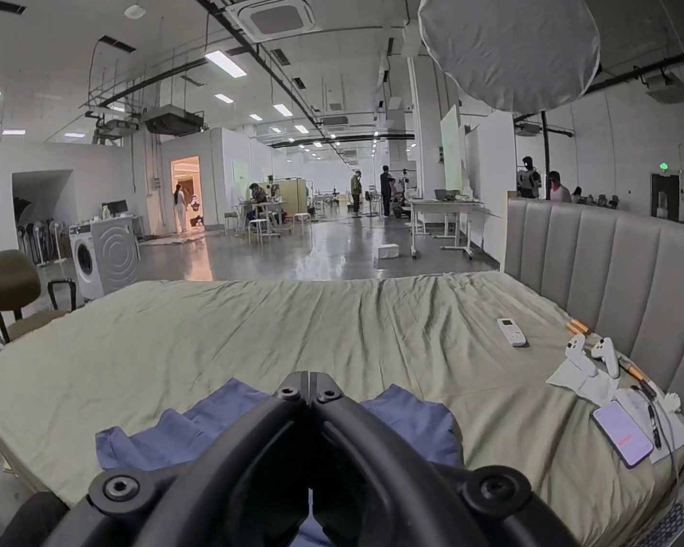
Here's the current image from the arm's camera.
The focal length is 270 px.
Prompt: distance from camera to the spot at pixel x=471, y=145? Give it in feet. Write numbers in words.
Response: Twelve feet

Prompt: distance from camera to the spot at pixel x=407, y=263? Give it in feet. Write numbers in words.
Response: Eleven feet

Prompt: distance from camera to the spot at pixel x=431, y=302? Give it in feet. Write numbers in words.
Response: Three feet

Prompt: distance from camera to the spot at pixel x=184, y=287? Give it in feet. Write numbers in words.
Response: Four feet

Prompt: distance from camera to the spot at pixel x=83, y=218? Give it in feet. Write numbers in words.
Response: Sixteen feet

